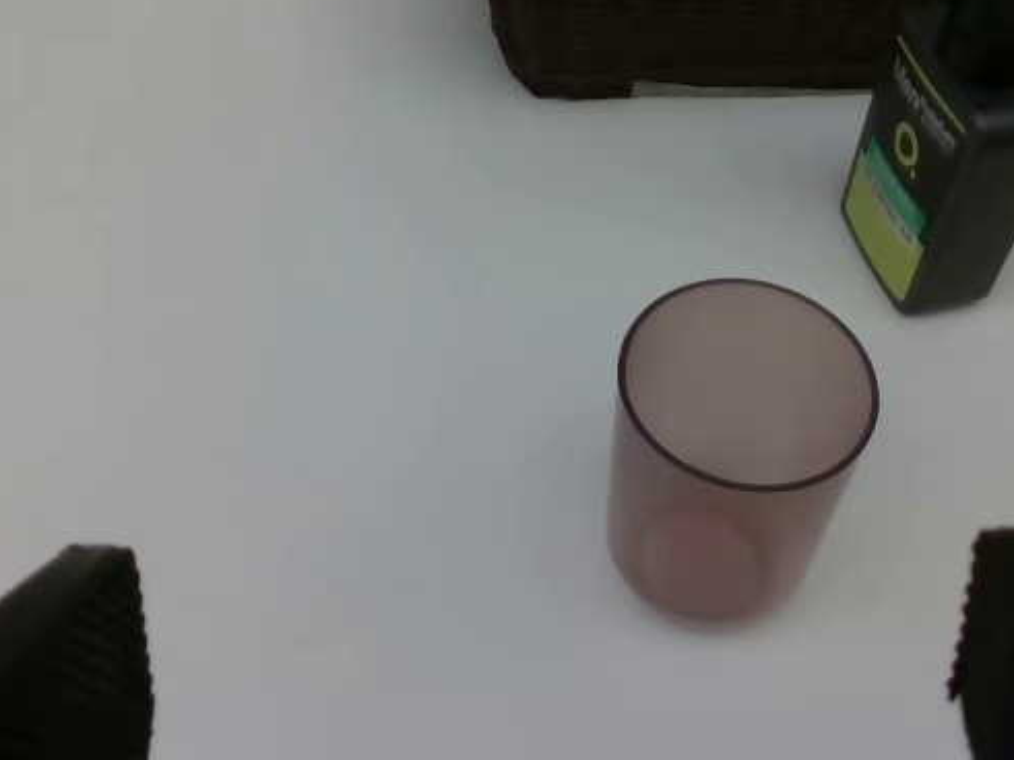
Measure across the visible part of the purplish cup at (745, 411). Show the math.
True size ≈ 10.2 cm
Opposite edges: (731, 623), (755, 281)
Apparent size = √((755 − 731)² + (623 − 281)²) = 343 px
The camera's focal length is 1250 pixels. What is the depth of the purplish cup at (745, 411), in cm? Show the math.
Distance from the camera = focal length × true size / apparent size = 1250 × 10.2 / 343 = 37.2 cm
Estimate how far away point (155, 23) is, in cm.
56.3
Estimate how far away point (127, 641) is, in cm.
11.6
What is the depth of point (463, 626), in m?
0.378
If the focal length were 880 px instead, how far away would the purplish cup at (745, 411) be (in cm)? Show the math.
Distance from the camera = focal length × true size / apparent size = 880 × 10.2 / 343 = 26.2 cm
